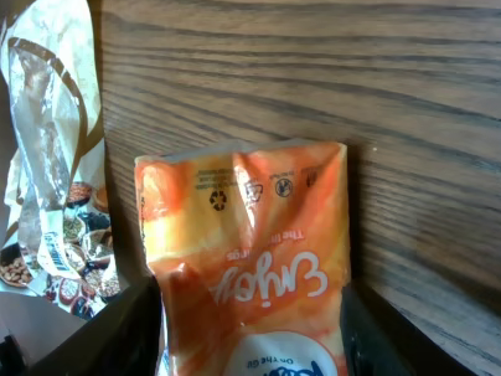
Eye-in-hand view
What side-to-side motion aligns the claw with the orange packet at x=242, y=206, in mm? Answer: left: 3 millimeters
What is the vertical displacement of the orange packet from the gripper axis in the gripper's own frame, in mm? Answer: up: 20 millimeters
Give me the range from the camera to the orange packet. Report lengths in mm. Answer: 94 millimeters
